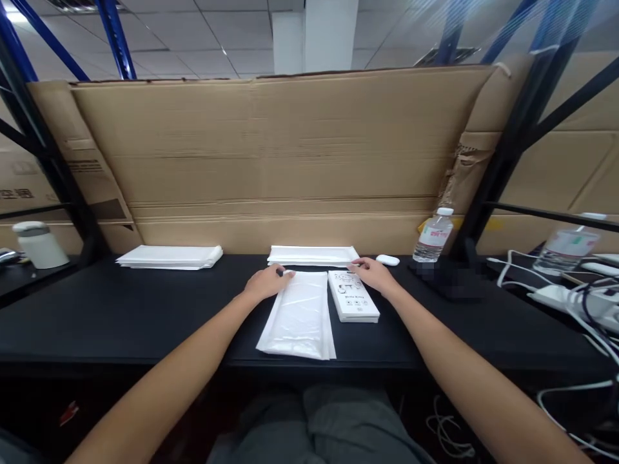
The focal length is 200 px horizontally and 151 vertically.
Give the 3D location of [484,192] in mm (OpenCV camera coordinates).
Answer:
(463, -140, 581)

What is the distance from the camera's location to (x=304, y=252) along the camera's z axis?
0.597 m

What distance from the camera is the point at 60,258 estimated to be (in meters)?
0.524

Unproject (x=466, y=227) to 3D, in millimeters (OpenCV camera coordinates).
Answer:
(454, -20, 635)

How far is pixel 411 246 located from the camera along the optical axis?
0.665 m

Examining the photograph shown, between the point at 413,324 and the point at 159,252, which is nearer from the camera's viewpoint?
the point at 413,324

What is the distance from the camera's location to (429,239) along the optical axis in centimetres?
58.9

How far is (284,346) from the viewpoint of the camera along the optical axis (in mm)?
303

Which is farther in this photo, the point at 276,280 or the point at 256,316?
the point at 276,280

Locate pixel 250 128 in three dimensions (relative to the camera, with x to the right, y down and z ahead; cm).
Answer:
(-14.9, -34.1, 47.5)

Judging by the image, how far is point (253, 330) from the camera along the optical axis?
0.324m

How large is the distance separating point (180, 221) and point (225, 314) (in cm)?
42.0

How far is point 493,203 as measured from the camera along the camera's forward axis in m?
0.590

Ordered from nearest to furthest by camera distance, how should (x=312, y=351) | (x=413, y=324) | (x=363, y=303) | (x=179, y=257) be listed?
(x=312, y=351)
(x=413, y=324)
(x=363, y=303)
(x=179, y=257)

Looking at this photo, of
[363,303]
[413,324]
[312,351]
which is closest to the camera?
[312,351]

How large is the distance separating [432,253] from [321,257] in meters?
0.321

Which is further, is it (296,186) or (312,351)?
(296,186)

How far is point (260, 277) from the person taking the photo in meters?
0.421

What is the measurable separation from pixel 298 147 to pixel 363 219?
1.060 ft

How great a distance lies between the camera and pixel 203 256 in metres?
0.543

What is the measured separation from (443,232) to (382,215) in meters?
0.164

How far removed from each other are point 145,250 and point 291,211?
0.456 m

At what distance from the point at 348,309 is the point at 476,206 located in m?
0.529
